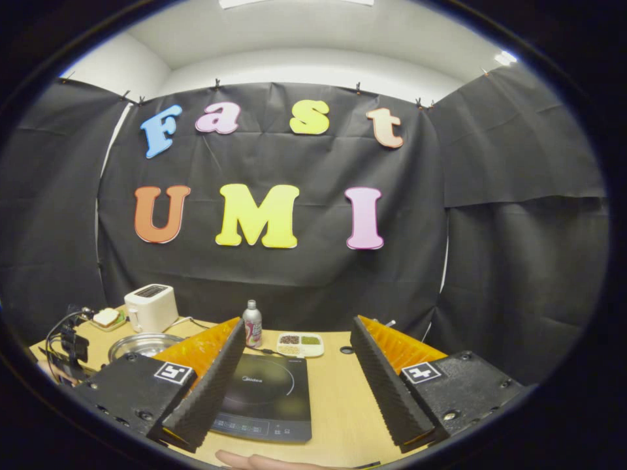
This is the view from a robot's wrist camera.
**What's the 3D distance the pot @ (144, 344) to the induction cooktop @ (265, 395)? Give it in centimeters. Return JSON.**
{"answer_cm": 42.1}

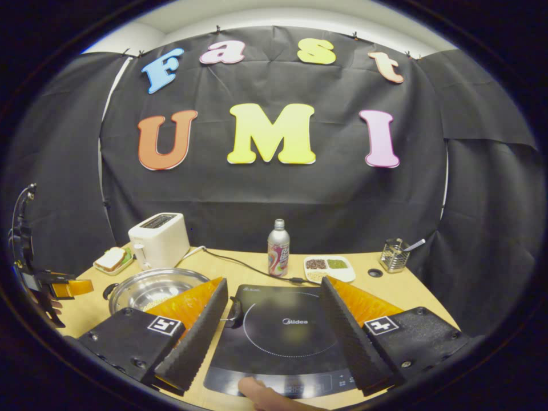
**What's the 3D distance the pot @ (150, 288) to the cooktop @ (282, 337)? Give it in centimeters. Return JSON.**
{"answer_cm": 36.7}

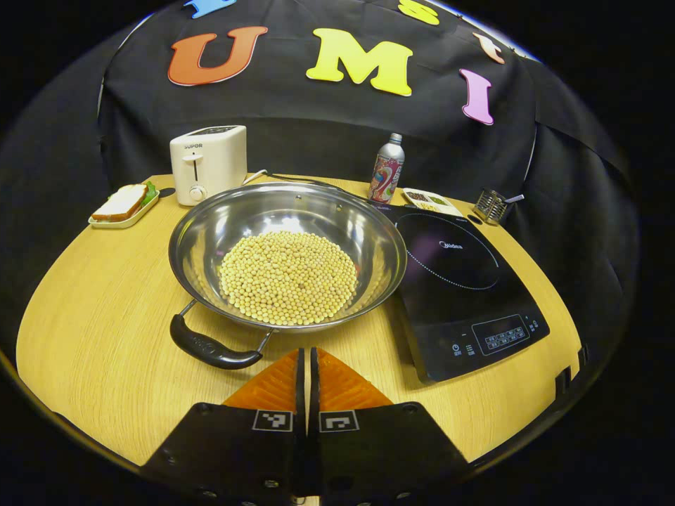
**What's the 3D distance the divided dish @ (432, 201) to the white toaster @ (209, 164)? Give it in centimeters. Return JSON.**
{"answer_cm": 54.2}

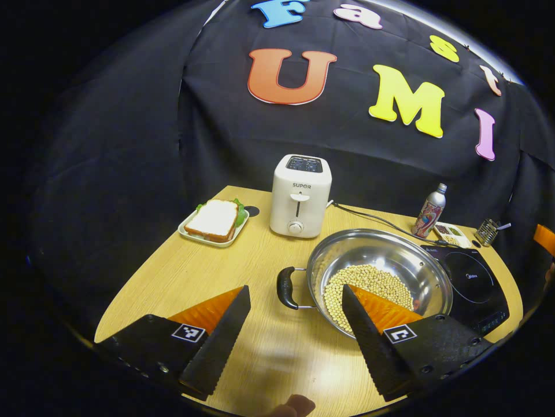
**What's the 3D distance the tray @ (222, 244) to the wooden table @ (193, 278)? Give it in centimeters. Return JSON.**
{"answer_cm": 9.9}

